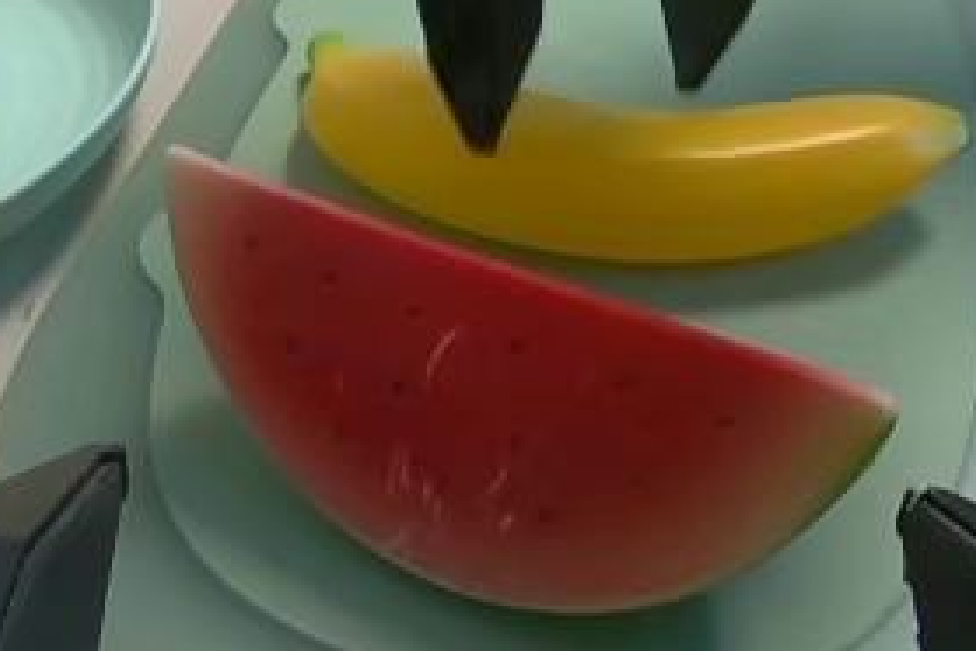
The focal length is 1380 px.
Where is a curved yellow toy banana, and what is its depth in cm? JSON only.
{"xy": [603, 183], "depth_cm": 29.4}
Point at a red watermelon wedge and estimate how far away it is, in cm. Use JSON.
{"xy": [550, 446], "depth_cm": 20.9}
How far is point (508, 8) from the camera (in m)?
0.270
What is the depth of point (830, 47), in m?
0.350
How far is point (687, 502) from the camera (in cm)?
20.0
